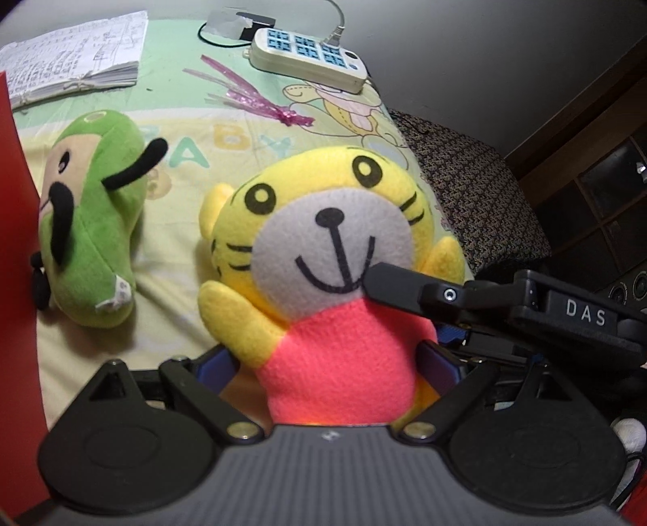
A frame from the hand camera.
Estimate depth: the green plush located at <97, 227>. No need to be exact.
Approximately 113 mm.
Locate the baby-print sheet and estimate the distance from the camera (mm).
<227, 117>, 255 mm
depth of the spot at <403, 34>
No need to be exact.
Approximately 467 mm.
